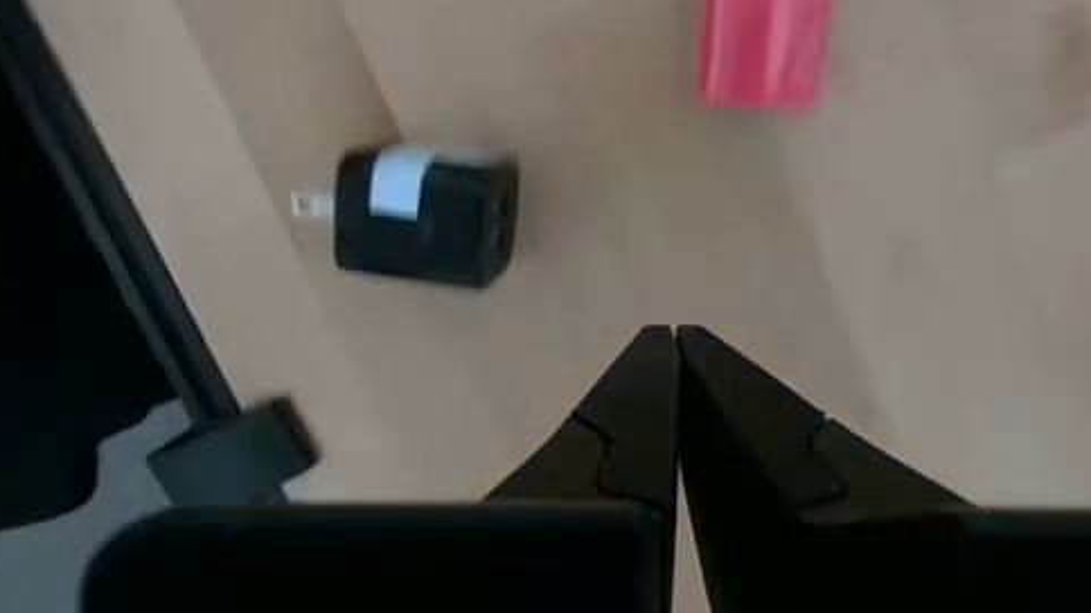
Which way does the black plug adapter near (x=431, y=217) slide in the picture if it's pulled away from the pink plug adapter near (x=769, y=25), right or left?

left

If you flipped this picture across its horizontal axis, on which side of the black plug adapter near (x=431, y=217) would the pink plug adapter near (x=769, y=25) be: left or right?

right

